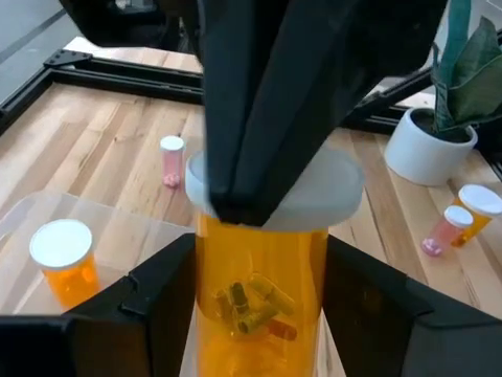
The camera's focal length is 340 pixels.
If a background remover erased everything farther away than the nearer of the orange medicine bottle seen at (259, 263) and the white cap seen at (62, 240), would the orange medicine bottle seen at (259, 263) be erased? -> no
Which direction should the orange medicine bottle seen at (259, 263) be nudged, left or right, to bring it sideways toward the white cap seen at (62, 240) in the picture? -> left
If x runs from the photo's left edge rightward, is the pink bottle seen at (456, 219)'s x minus the orange medicine bottle seen at (259, 263)'s x negative? -> no
A guess about which side of the white cap seen at (62, 240) the pink bottle seen at (456, 219) is on turned out incorrect. Which side was guessed, left or right? -> left
